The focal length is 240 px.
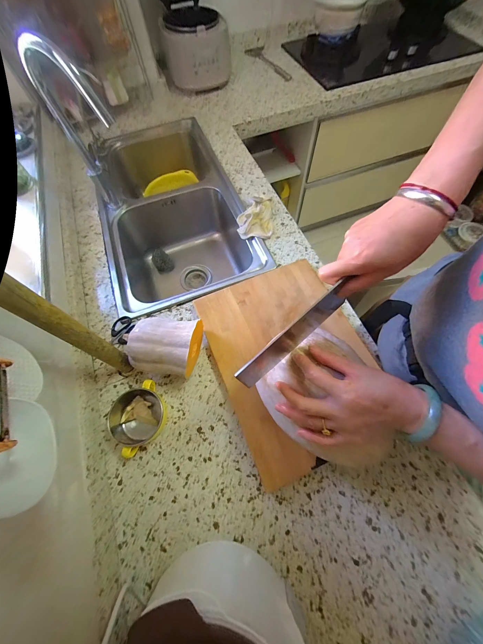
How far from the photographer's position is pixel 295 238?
2.099 ft

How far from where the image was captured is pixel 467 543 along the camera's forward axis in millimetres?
378

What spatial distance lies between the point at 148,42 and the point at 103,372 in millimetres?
1185

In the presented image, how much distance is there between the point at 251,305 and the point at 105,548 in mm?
481

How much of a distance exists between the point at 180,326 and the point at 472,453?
424mm

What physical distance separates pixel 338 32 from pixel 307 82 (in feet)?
0.717

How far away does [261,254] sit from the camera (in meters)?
0.623

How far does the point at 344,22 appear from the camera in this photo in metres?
0.909

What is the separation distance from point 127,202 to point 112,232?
0.420ft

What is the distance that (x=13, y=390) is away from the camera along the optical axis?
0.202 meters

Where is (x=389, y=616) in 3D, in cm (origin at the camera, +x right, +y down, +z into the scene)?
(21.4, 42.6, 34.8)

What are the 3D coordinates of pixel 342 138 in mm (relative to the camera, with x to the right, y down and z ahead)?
(484, -883, 1150)

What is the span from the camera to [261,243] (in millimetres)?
629

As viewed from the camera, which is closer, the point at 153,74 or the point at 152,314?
the point at 152,314

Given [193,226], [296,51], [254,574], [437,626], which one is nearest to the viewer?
[254,574]

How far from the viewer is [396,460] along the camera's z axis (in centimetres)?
42.9

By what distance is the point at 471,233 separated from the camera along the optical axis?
142.4 cm

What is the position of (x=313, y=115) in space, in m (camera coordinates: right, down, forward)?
(0.280, -0.805, 0.933)

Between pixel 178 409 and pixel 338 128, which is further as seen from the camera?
pixel 338 128

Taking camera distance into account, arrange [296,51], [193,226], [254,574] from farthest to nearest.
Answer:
[296,51] → [193,226] → [254,574]

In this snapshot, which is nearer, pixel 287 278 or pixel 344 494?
pixel 344 494

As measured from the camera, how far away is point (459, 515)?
0.394 meters

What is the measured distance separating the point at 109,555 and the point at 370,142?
173.8 cm
